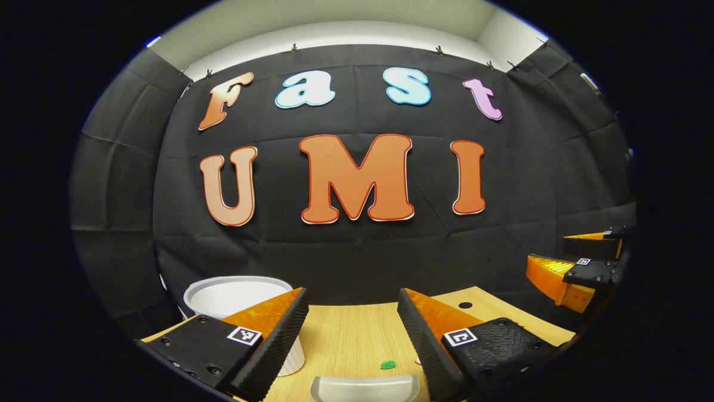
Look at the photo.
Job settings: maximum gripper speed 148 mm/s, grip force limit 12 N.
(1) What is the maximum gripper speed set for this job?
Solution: 148 mm/s
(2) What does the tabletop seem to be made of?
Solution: Light-colored wood
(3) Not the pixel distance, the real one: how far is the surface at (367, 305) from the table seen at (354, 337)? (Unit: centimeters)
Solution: Around 18 centimetres
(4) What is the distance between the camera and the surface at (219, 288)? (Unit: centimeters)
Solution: Around 31 centimetres
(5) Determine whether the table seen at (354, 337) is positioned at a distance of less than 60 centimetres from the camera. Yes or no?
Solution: Yes
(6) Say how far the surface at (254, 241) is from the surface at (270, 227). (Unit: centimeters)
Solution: Around 8 centimetres
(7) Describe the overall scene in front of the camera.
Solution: A gripper with two black and orange fingers reaches over a work surface, with a white bucket-like object on the left and a small green item near the front. Behind it hangs a dark cloth backdrop decorated with large colorful letters, and another black and orange gripper part is visible on the right.
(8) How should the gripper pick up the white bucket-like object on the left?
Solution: Grip it gently by the rim and keep it upright so that it doesn't tip over.
